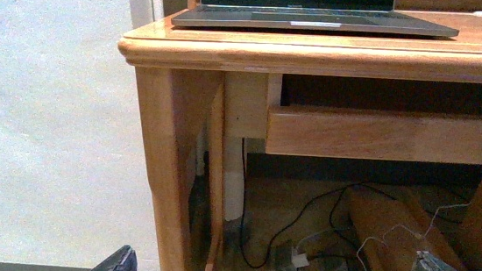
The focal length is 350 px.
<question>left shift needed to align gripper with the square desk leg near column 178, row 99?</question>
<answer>Yes</answer>
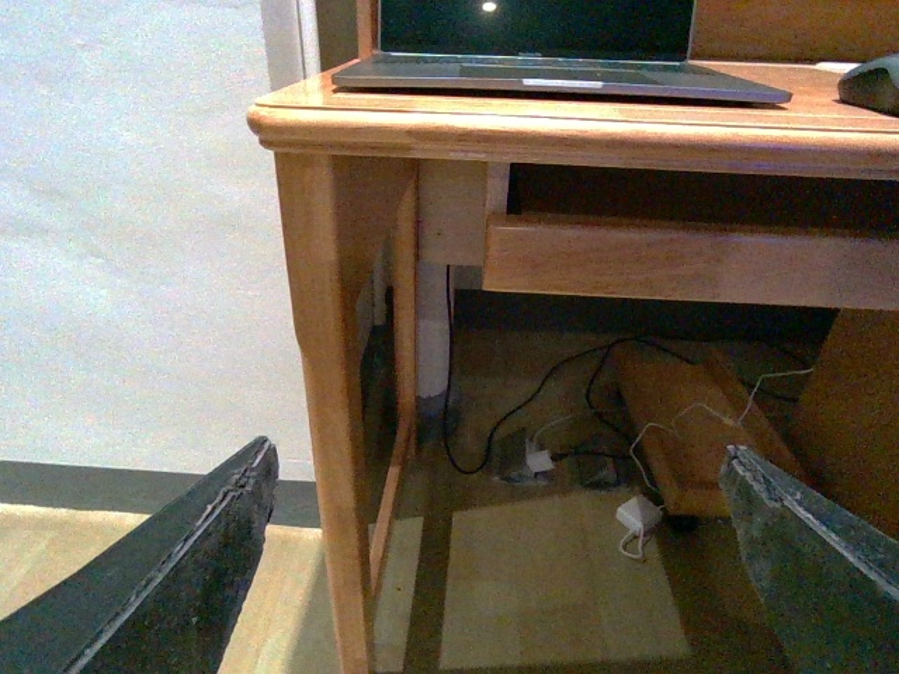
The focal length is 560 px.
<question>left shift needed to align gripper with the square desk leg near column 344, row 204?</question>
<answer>Yes</answer>
